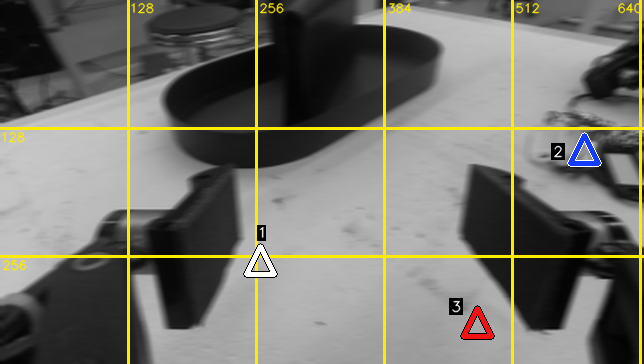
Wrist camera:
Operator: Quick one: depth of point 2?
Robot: Around 219 mm
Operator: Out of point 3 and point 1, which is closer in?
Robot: Point 3
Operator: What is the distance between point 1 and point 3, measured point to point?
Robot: Around 109 mm
